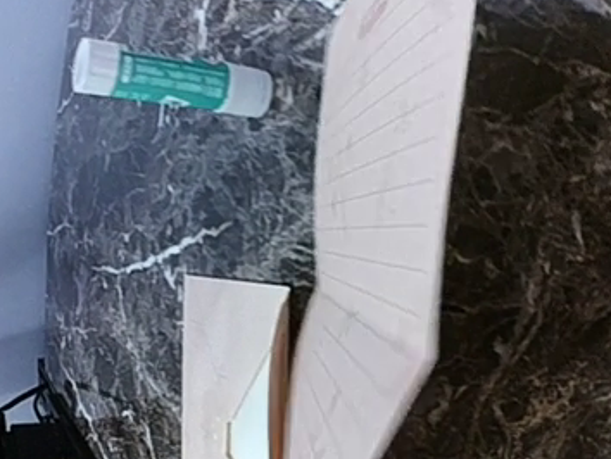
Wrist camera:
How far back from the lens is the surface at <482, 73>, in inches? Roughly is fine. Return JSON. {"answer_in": 7}
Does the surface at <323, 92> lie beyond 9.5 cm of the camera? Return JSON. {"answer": true}
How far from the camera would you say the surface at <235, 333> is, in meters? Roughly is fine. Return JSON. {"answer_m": 0.28}
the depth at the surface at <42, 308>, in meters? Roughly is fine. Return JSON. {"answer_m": 0.78}
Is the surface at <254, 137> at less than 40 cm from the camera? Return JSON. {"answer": true}
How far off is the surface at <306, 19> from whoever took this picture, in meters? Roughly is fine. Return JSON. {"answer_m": 0.25}
